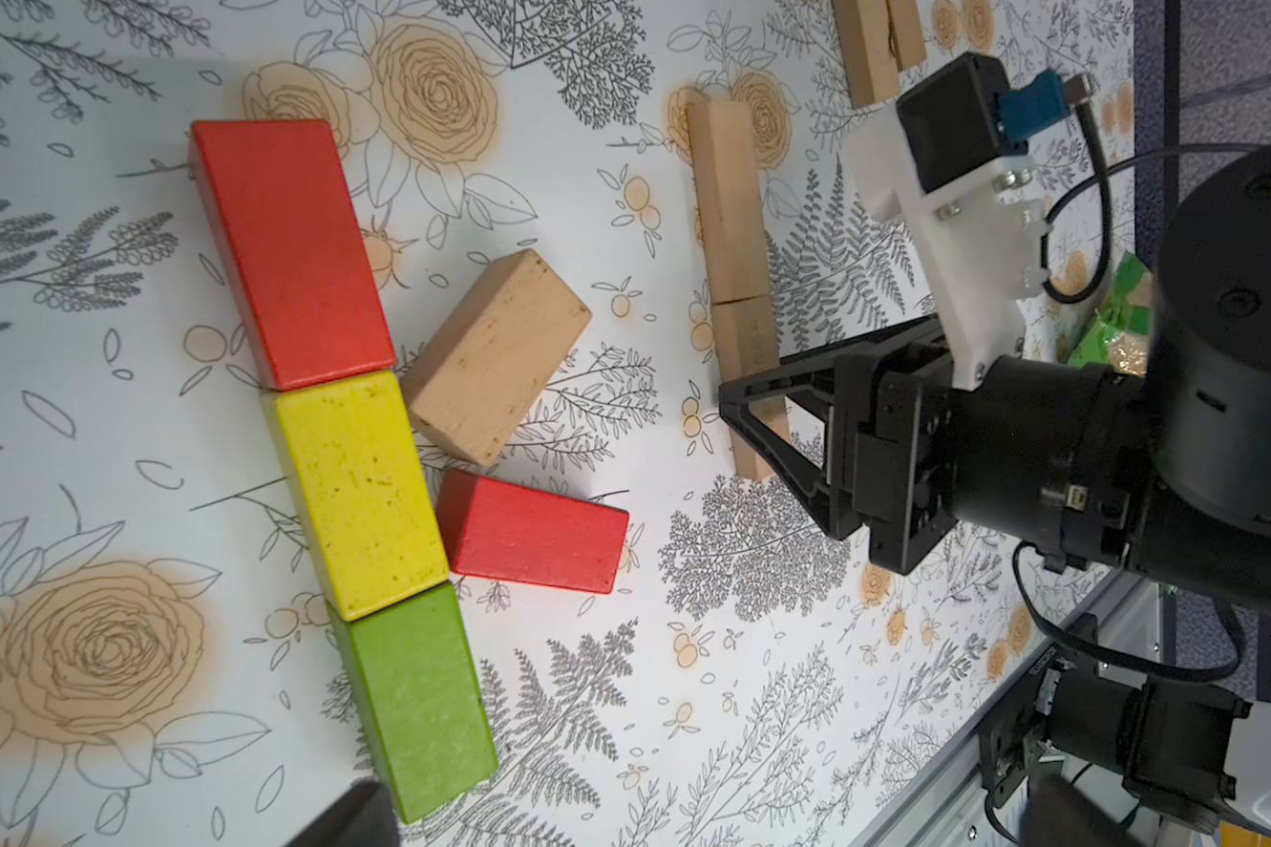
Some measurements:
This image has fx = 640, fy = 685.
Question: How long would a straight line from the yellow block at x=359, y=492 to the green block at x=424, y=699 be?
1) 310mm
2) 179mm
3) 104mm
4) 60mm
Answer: 4

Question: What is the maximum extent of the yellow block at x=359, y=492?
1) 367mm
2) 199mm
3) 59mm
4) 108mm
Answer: 3

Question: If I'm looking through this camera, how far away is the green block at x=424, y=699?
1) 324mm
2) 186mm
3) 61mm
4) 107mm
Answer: 2

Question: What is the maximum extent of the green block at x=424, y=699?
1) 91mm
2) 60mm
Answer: 2

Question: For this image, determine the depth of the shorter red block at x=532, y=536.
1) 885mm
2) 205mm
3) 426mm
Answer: 2

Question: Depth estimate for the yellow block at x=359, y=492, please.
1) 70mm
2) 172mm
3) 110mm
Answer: 2

